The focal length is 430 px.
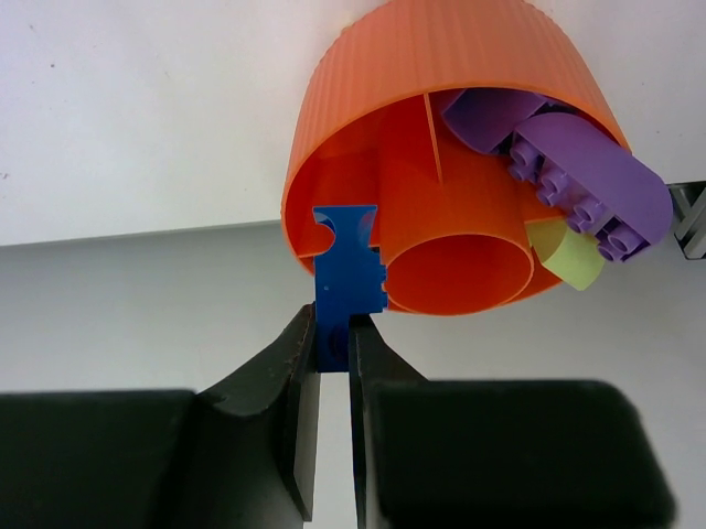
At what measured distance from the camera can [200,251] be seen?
1.429 feet

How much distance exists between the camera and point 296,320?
0.131 metres

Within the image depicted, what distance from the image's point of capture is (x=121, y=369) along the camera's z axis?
38.1cm

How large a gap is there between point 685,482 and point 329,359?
28.8 cm

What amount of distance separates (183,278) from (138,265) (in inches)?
2.26

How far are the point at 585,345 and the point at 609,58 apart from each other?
0.209 meters

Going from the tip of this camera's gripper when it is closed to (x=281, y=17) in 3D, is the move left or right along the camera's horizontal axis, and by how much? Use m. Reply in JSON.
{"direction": "left", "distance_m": 0.029}

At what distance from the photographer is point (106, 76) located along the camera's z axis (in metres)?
0.235

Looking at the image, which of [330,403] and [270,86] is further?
[330,403]

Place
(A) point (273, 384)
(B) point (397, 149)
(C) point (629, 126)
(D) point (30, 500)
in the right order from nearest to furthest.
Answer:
1. (D) point (30, 500)
2. (A) point (273, 384)
3. (B) point (397, 149)
4. (C) point (629, 126)

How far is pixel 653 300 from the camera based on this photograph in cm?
34.4

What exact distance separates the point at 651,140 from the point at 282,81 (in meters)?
0.221

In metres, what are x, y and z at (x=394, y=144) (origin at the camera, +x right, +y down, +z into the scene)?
(0.017, -0.054, 0.195)

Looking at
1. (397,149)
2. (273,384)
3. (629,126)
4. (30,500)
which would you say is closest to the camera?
(30,500)

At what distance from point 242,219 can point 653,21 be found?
27.3cm

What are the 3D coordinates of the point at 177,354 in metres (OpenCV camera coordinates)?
(-0.160, 0.079, 0.382)

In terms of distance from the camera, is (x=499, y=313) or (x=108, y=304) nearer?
(x=499, y=313)

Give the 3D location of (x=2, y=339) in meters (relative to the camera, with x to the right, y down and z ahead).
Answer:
(-0.346, 0.073, 0.419)

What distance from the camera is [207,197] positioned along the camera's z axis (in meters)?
0.311

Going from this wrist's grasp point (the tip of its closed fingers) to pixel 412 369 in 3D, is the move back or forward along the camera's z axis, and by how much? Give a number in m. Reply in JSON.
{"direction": "back", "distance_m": 0.058}

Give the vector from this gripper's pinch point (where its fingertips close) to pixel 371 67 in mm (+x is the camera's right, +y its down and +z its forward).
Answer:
(12, -88, 3)

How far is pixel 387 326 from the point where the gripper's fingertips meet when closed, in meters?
0.220

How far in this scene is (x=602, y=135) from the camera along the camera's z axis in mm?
150

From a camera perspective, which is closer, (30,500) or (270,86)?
(30,500)

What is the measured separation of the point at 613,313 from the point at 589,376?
59mm

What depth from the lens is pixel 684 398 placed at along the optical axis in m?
0.303

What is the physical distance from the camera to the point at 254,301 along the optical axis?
398mm
